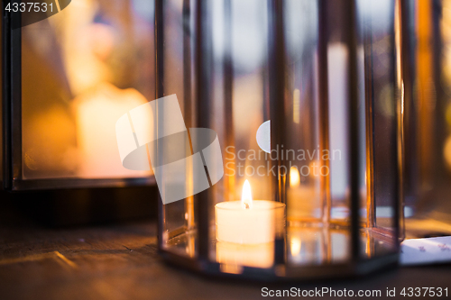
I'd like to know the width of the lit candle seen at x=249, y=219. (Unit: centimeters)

3.7cm, roughly.

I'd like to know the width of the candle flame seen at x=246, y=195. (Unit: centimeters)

0.6cm, roughly.

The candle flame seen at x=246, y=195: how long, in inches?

I'd say 0.7in.

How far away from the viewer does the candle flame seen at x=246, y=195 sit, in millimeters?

242mm.

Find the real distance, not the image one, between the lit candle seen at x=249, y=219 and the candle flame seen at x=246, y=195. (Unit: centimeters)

~2.6cm

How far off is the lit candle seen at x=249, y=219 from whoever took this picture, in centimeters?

About 21.9cm.

